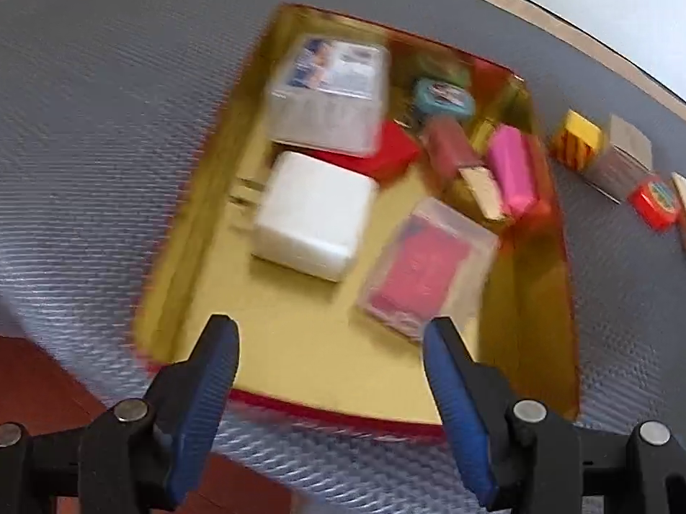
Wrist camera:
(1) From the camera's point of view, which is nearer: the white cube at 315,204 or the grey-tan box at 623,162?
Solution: white cube
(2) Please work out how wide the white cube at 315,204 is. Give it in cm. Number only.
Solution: 4.8
